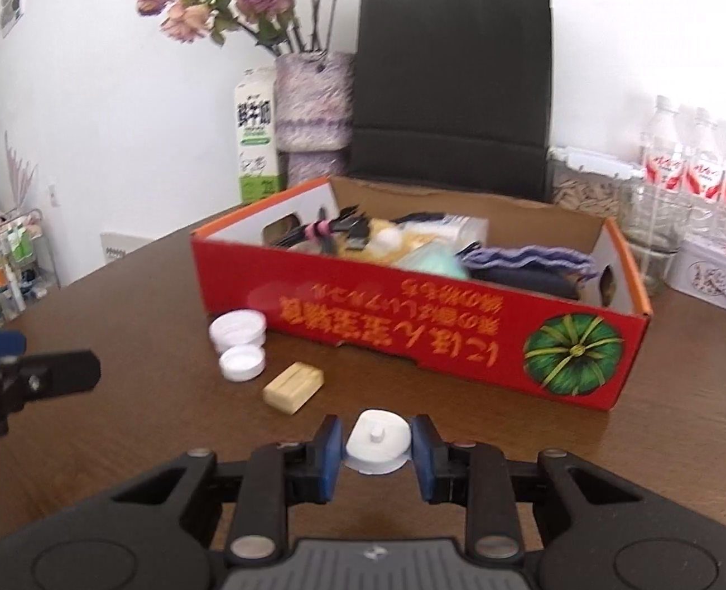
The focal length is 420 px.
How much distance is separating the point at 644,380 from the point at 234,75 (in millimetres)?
800

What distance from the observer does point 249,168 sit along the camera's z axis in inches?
25.21

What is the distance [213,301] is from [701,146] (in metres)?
0.588

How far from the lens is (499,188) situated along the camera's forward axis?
46.7cm

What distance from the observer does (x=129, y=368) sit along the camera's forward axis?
0.269m

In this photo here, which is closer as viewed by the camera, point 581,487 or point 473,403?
point 581,487

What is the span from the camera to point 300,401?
9.22 inches

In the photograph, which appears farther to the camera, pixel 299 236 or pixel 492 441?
pixel 299 236

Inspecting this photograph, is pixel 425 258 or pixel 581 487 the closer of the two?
pixel 581 487

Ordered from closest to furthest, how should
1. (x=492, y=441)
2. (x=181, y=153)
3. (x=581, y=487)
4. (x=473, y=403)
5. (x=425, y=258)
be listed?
(x=581, y=487)
(x=492, y=441)
(x=473, y=403)
(x=425, y=258)
(x=181, y=153)

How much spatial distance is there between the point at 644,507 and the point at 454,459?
0.161ft

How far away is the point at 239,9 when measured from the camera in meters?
0.517

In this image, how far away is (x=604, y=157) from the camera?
17.51 inches

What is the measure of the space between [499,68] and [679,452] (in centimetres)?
42.0

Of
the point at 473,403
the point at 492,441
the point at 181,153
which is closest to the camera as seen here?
the point at 492,441

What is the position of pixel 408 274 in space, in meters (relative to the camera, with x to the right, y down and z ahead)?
(0.026, -0.012, 0.237)

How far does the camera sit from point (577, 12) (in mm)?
408

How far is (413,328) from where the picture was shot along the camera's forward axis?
25.4cm

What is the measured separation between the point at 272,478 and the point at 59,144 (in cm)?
156.5

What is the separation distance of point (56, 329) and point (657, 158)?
0.691 metres

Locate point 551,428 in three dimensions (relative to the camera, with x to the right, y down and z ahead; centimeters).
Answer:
(10.8, 7.6, 21.3)

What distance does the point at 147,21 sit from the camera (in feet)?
2.392

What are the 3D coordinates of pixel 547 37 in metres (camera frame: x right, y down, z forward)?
(0.196, -0.287, 0.357)
